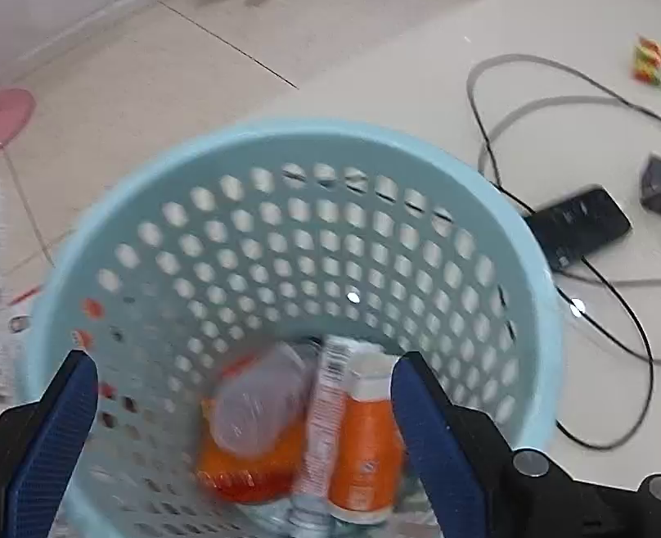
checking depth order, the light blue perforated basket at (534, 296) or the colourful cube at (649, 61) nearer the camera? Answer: The light blue perforated basket.
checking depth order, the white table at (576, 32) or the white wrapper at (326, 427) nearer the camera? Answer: The white wrapper.
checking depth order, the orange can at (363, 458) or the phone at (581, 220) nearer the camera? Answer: The orange can.
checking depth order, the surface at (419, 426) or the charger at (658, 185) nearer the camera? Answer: The surface at (419, 426).
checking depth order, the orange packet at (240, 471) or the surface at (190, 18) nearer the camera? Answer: The orange packet at (240, 471).
